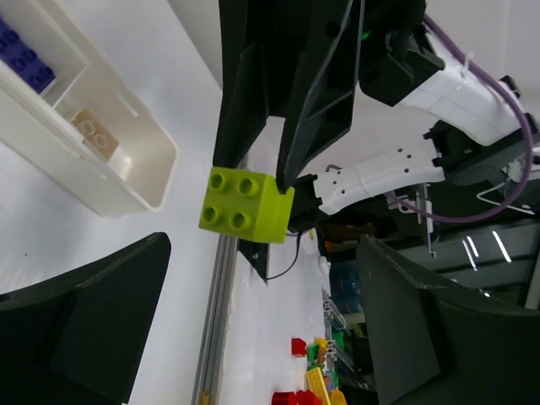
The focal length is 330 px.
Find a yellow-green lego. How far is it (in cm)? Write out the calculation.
Location: (245, 207)
Endpoints: (240, 238), (254, 173)
Apparent size = sqrt((254 - 240)**2 + (238 - 173)**2) = 66 px
Actual size ~ 3.1 cm
Depth = focal length * actual size / apparent size = 330 * 3.1 / 66 = 15.5 cm
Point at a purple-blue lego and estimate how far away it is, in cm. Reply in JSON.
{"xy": [15, 54], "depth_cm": 26.4}
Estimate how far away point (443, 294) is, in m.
0.079
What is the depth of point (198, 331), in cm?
41.2
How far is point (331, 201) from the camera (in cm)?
55.3
